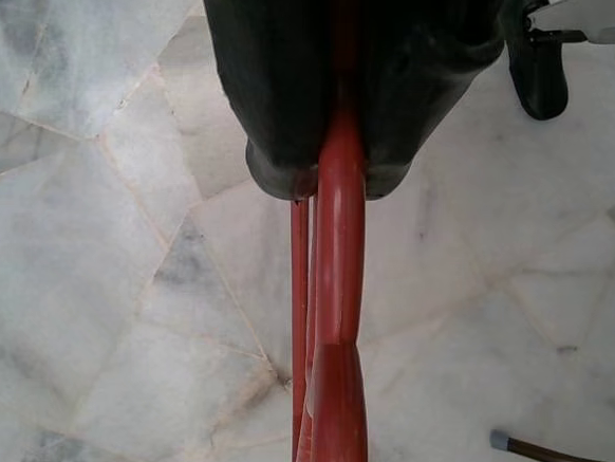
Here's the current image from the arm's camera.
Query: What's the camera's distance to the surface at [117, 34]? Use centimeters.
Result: Depth: 63.4 cm.
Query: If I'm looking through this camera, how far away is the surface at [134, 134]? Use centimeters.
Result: Depth: 64.2 cm.
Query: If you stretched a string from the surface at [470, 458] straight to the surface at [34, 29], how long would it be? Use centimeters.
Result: It's about 94.1 cm.
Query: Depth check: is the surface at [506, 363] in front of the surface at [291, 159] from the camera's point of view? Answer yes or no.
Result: no
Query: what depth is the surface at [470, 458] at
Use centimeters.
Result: Roughly 64.9 cm from the viewpoint.
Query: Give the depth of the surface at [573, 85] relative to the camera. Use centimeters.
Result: It's roughly 60.8 cm from the lens.
